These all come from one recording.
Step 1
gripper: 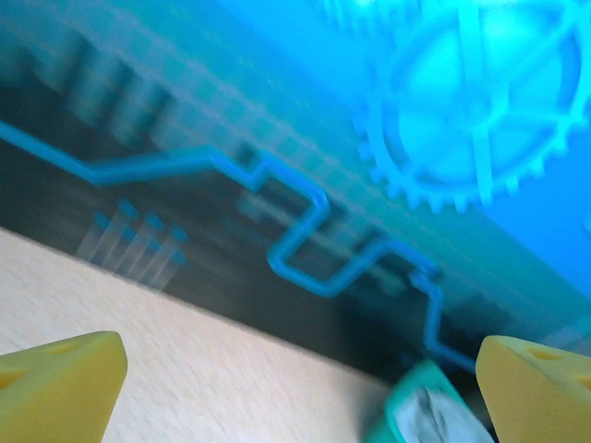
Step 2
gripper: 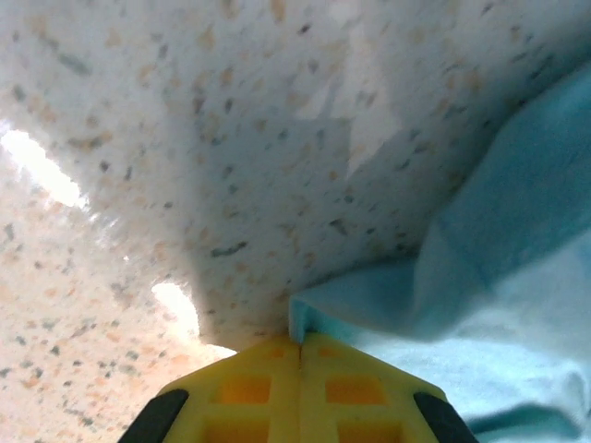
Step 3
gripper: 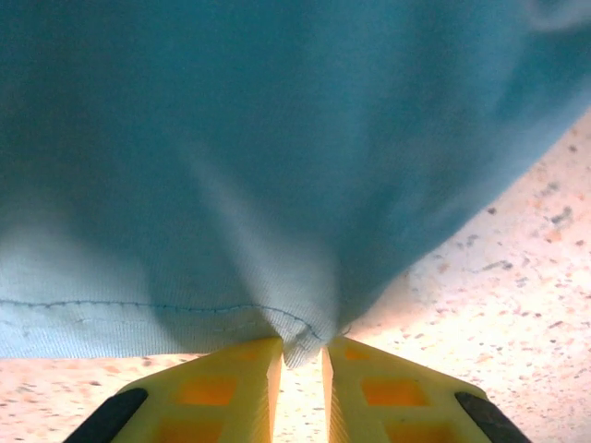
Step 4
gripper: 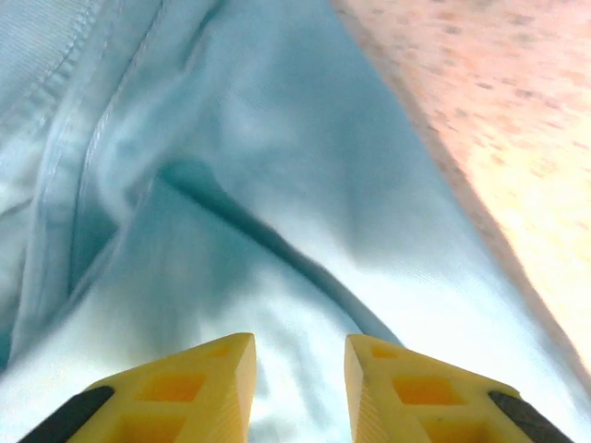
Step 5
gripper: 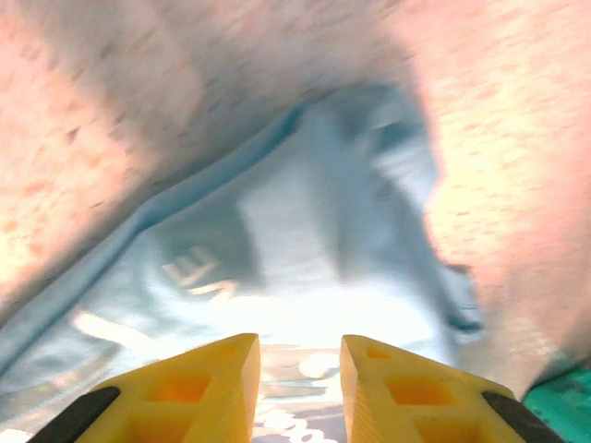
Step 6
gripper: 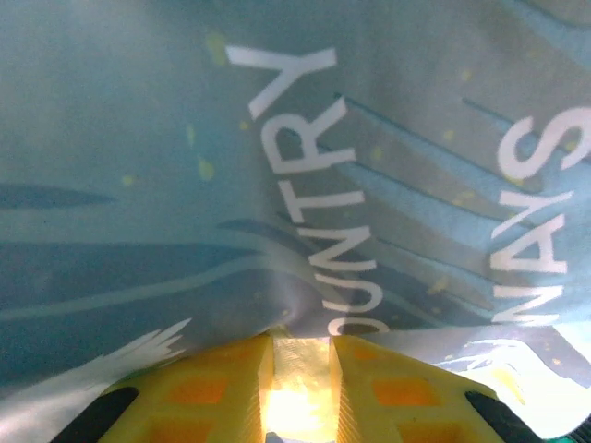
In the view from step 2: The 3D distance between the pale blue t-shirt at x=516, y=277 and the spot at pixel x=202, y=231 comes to 69mm.
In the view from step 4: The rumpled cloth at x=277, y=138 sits 113mm from the camera.
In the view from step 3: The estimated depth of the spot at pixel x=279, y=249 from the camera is 68mm.
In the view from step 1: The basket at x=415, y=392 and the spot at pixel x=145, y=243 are 524mm apart.
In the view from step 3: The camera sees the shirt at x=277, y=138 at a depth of 54mm.
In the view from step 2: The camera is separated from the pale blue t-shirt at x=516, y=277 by 79mm.
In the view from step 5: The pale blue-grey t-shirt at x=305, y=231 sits 140mm from the camera.
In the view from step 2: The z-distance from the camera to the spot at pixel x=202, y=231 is 73mm.
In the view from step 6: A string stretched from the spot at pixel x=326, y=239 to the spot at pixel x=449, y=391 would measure 35mm.
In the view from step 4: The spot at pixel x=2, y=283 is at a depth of 116mm.
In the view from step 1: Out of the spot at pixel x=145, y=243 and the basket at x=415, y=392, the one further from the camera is the basket at x=415, y=392.
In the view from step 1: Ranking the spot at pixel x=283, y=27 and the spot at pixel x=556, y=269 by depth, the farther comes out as the spot at pixel x=556, y=269.
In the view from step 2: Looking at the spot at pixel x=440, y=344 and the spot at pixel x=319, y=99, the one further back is the spot at pixel x=440, y=344.
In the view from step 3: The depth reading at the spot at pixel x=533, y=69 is 51mm.
